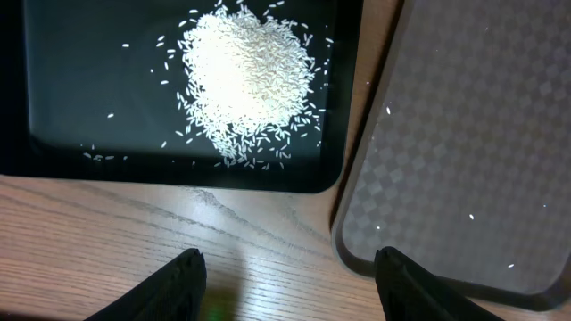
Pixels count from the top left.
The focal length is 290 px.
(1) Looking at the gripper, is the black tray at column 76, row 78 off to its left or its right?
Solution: left
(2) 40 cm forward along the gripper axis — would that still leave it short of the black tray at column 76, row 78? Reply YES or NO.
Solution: NO
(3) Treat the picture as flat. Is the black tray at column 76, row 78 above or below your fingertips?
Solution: above
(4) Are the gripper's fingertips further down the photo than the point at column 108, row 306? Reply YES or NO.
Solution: NO
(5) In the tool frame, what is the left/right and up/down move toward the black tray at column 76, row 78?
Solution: 17.4 cm left, 2.9 cm up
